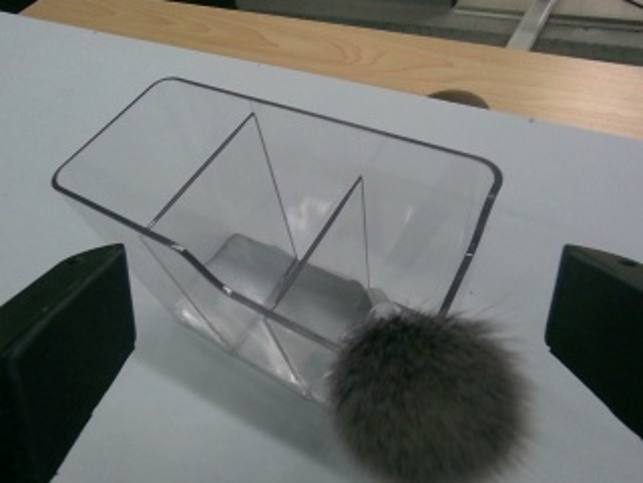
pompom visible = true
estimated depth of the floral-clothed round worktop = can't see any floral-clothed round worktop
